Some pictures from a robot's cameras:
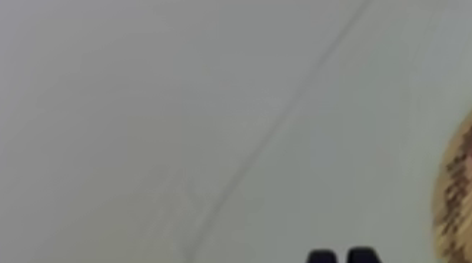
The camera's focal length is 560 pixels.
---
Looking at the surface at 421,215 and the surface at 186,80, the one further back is the surface at 186,80.
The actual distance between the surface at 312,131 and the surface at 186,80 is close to 0.180 m.
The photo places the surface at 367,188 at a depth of 0.620 m.
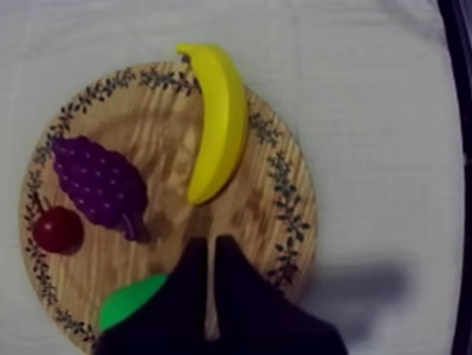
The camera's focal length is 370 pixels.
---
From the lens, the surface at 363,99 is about 0.333 m away.
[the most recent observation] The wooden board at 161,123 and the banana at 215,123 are 0.085 m apart.
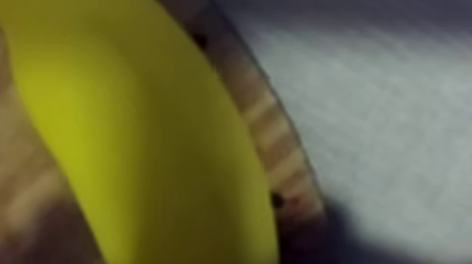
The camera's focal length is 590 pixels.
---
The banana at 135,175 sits 0.102 m from the camera.
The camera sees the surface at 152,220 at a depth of 0.103 m.
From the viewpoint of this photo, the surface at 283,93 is 0.151 m away.
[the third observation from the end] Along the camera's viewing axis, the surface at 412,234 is 0.543 m out.
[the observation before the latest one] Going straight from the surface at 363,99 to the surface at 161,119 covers 0.207 m.
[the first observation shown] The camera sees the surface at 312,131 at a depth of 0.733 m.
